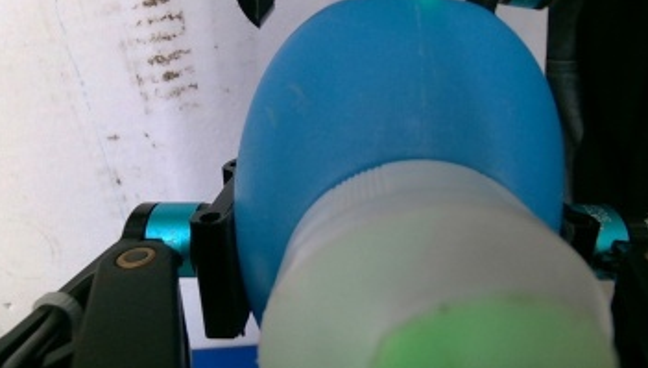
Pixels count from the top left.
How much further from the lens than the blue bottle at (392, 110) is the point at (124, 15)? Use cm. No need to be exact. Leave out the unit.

17

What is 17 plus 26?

17 plus 26 is 43.

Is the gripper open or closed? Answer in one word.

Open

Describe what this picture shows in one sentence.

A close-up view of a blue bottle with a whitish, ribbed cap between black gripper parts with teal fittings, over a pale surface with dark marks.

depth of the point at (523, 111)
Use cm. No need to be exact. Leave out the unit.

9

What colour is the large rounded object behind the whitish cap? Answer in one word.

Blue

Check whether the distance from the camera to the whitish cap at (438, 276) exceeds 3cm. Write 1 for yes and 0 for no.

1

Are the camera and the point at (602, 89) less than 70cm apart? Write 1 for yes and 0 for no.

1

